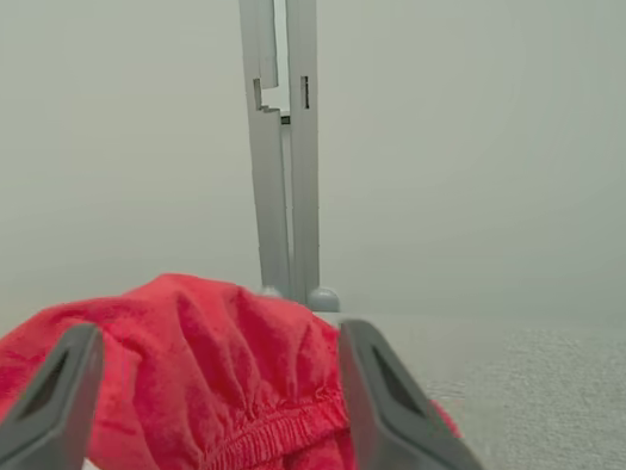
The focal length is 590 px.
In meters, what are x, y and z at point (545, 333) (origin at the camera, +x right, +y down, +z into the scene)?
(0.150, 0.066, 0.418)

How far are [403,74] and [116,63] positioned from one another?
32.4cm

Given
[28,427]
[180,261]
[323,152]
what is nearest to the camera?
[28,427]

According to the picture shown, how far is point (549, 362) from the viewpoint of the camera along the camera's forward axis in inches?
15.01

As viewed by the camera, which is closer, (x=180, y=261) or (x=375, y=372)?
(x=375, y=372)

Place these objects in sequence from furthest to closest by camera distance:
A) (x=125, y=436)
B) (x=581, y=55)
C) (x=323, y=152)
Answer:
(x=323, y=152)
(x=581, y=55)
(x=125, y=436)

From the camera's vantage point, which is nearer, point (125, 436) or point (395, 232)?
point (125, 436)

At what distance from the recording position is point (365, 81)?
661 mm

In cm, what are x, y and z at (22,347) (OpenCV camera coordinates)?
(-9.2, 3.6, 17.4)

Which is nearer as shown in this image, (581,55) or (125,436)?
(125,436)

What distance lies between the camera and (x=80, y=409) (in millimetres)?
87

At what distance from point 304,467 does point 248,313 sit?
7.2 centimetres

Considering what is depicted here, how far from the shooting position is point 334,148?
69.0 centimetres

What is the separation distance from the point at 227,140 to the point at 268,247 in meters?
0.142

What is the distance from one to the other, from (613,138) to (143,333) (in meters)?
0.588

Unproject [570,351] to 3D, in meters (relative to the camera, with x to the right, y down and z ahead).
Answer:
(0.156, 0.073, 0.394)

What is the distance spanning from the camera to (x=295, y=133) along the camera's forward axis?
0.692 meters

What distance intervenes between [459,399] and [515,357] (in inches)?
2.53

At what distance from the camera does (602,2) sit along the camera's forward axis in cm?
60.8

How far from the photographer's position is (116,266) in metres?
0.782

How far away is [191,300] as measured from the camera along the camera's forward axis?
0.206 meters

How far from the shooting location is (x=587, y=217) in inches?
26.58

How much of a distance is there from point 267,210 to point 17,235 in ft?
1.209
